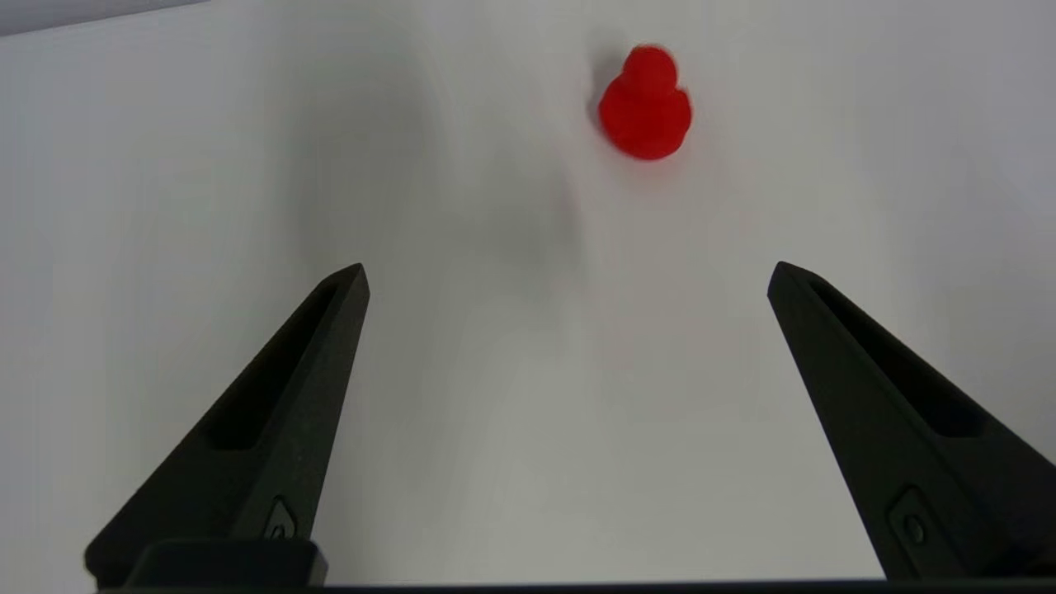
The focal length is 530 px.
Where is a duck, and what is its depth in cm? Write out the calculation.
Location: (645, 105)
Edge pixels: (621, 151), (677, 66)
Apparent size = √((677 - 621)² + (151 - 66)²) = 102 px
Real size ≈ 4.7 cm
Distance = focal length × real size / apparent size = 530 × 4.7 / 102 = 24.4 cm
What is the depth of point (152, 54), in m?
0.29
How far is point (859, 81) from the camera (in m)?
0.30
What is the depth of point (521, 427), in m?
0.25
